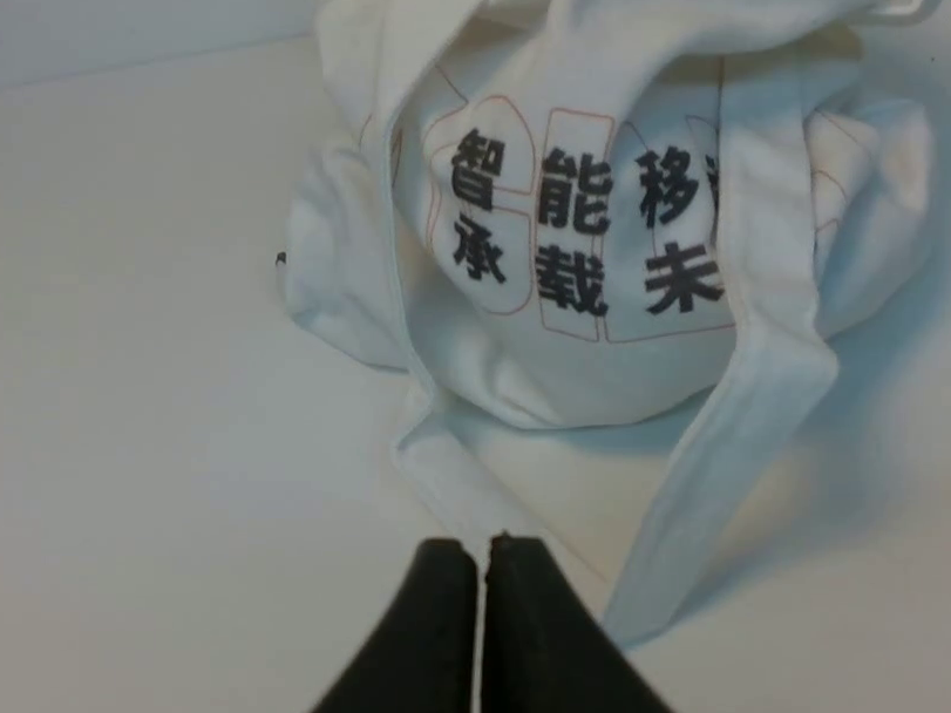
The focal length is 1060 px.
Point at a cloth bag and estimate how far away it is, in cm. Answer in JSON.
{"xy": [623, 168], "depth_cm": 24.2}
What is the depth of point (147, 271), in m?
0.415
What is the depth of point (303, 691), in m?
0.272
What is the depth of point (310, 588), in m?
0.296
